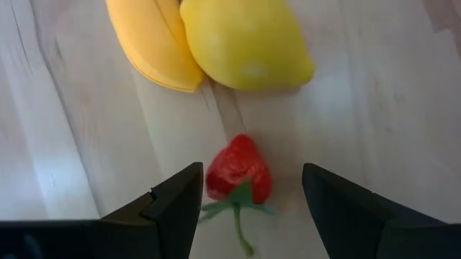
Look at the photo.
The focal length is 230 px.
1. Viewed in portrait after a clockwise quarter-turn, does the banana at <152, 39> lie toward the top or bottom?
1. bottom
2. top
2. top
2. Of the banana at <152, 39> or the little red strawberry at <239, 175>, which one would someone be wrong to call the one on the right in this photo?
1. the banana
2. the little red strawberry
1. the banana
